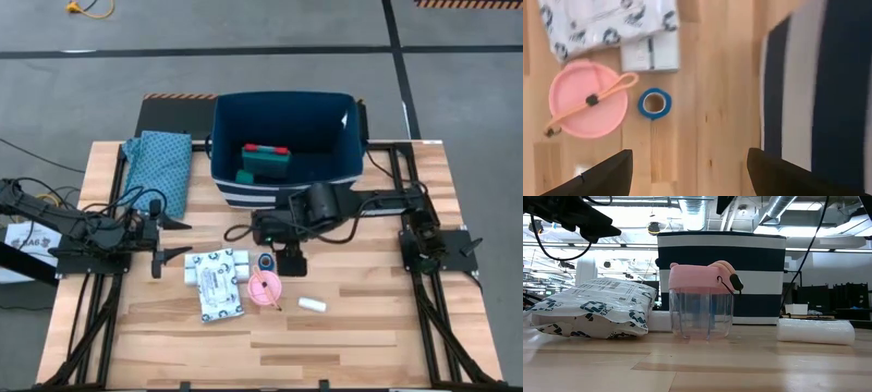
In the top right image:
<question>Guess how far the blue roll at <654, 104> is from the lens. Roughly is fine.</question>
<answer>31 cm</answer>
<question>For the next grasp on the blue roll at <654, 104>, shift left or shift right?</question>
<answer>Left</answer>
